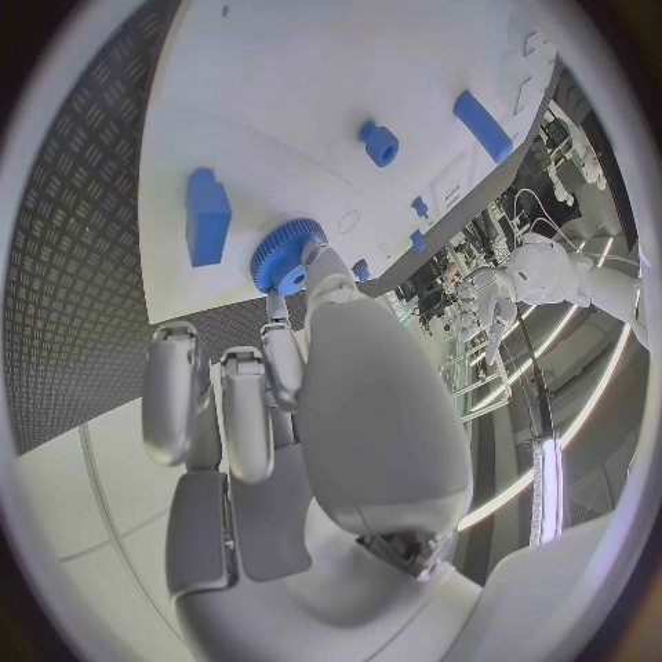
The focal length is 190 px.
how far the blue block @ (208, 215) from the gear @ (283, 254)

2.8 inches

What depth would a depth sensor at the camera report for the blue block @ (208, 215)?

1.9 inches

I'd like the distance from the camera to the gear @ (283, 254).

4.6 inches

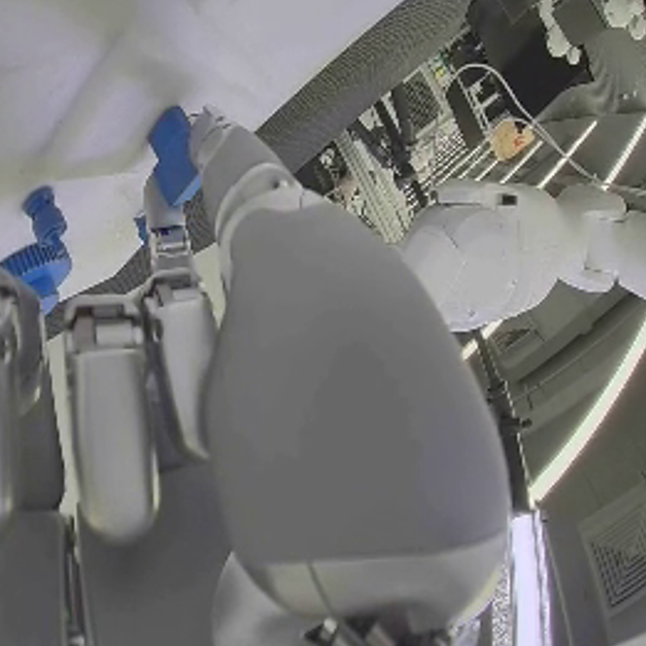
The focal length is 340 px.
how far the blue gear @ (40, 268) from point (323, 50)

7.3 inches

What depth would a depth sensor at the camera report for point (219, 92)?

5.2 inches

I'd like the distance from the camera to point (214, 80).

4.7 inches

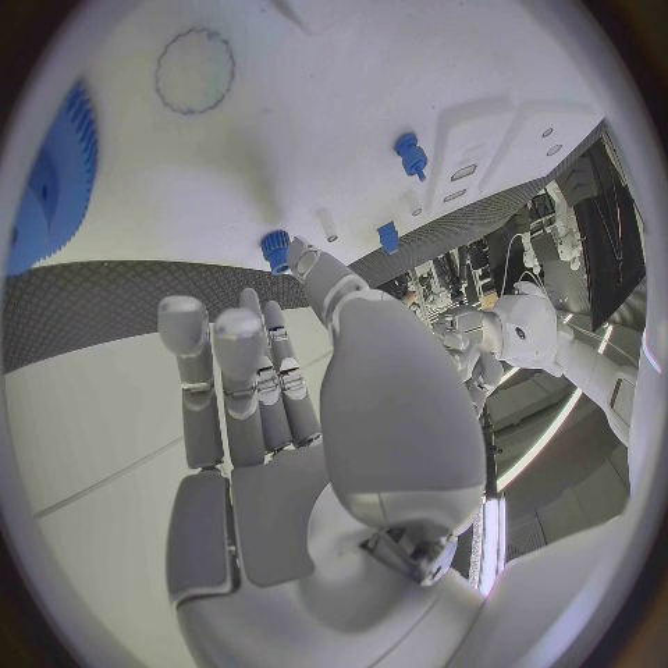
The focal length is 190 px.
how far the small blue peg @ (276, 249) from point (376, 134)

3.3 inches

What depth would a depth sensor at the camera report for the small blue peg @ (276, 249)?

4.8 inches

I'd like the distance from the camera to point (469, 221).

10.9 inches

